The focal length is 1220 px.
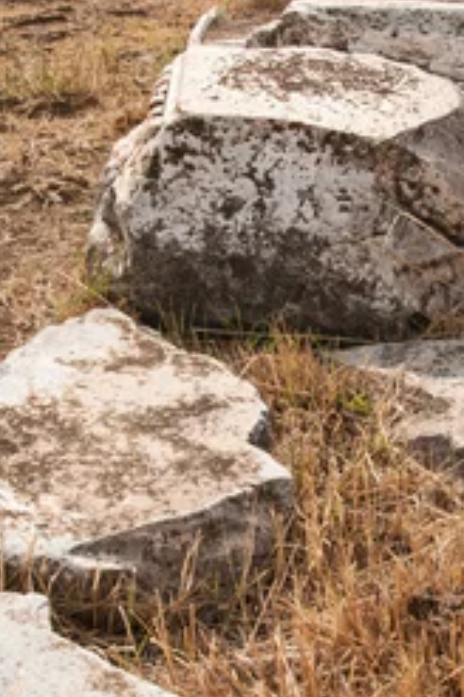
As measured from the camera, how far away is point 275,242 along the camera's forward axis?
8.96 ft

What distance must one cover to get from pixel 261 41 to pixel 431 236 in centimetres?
131

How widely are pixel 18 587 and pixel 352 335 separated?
108 centimetres

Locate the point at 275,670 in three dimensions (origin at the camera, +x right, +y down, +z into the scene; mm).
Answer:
(69, 503, 1886)

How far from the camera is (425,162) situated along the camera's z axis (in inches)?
108

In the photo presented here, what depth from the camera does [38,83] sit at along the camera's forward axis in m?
4.91

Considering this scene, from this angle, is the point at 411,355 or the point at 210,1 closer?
the point at 411,355

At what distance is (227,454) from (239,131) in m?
0.85

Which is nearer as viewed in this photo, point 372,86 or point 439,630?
point 439,630

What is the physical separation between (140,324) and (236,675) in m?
1.15

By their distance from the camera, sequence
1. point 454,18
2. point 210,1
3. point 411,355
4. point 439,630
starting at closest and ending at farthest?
point 439,630 < point 411,355 < point 454,18 < point 210,1

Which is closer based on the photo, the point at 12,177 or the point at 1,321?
the point at 1,321

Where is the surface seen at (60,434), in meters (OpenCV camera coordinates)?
(-0.32, 0.16, 2.31)

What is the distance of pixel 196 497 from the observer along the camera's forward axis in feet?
6.92

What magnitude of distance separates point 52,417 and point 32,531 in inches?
14.6

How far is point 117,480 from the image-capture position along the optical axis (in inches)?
85.7

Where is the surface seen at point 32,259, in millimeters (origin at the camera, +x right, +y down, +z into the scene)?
(-568, -253, 3495)

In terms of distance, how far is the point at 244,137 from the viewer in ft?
9.03

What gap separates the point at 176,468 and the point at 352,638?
48 cm

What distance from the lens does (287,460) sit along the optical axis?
2359 millimetres

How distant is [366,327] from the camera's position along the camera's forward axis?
9.05 feet

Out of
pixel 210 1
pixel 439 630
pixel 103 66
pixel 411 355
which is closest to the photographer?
pixel 439 630

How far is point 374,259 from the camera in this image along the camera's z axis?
107 inches
